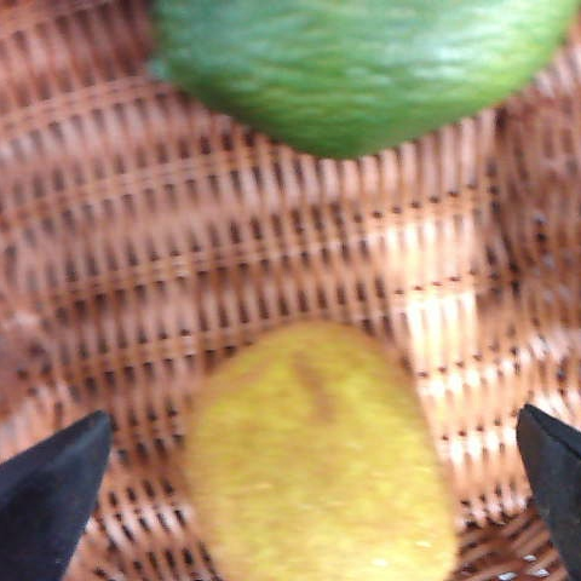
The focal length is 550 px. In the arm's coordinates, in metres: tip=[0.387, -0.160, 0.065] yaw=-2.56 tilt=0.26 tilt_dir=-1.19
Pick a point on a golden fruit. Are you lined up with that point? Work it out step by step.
Golden fruit: at (320, 459)
Going straight down, the gripper lands at: (320, 423)
Error right in the image ≈ -0.001 m
Error up in the image ≈ -0.002 m
Image right, in the arm's axes = (cos(yaw), sin(yaw)) = (cos(-2.56), sin(-2.56)) = (-0.836, -0.549)
Image up, in the arm's axes = (-sin(yaw), cos(yaw)) = (0.549, -0.836)
Move = error right * image right + error up * image up = -0.001 * (-0.836, -0.549) + (-0.002) * (0.549, -0.836) = (0.000, 0.002) m
Target = tip + move = (0.387, -0.160) + (0.000, 0.002) = (0.387, -0.158) m
Length of the move = sqrt(0.000^2 + 0.002^2) = 0.002 m
Lined up (within 0.02 m)? 0.002 < 0.02, so yes
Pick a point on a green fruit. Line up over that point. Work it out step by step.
Green fruit: at (356, 59)
Going straight down, the gripper lands at: (320, 423)
Error right in the image ≈ 0.005 m
Error up in the image ≈ 0.071 m
Image right, in the arm's axes = (cos(yaw), sin(yaw)) = (cos(-2.56), sin(-2.56)) = (-0.836, -0.549)
Image up, in the arm's axes = (-sin(yaw), cos(yaw)) = (0.549, -0.836)
Move = error right * image right + error up * image up = 0.005 * (-0.836, -0.549) + 0.071 * (0.549, -0.836) = (0.035, -0.062) m
Target = tip + move = (0.387, -0.160) + (0.035, -0.062) = (0.422, -0.222) m
Length of the move = sqrt(0.035^2 + (-0.062)^2) = 0.071 m
Lined up already (within 0.02 m)? 0.071 >= 0.02, so no
